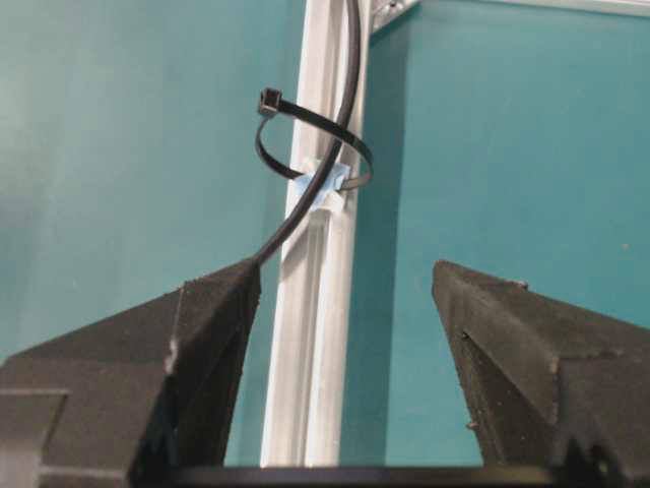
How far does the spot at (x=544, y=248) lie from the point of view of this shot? I'd estimate 11.8 inches.
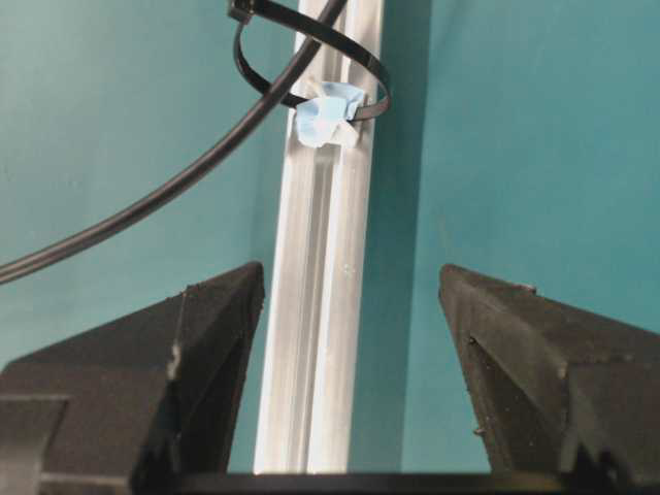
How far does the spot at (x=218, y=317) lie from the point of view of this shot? I'd estimate 4.0 inches.
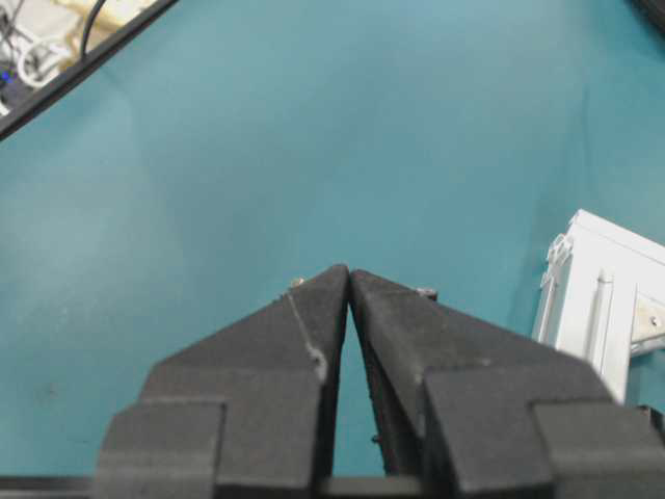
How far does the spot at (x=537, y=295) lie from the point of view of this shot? I'd estimate 11.5 inches.
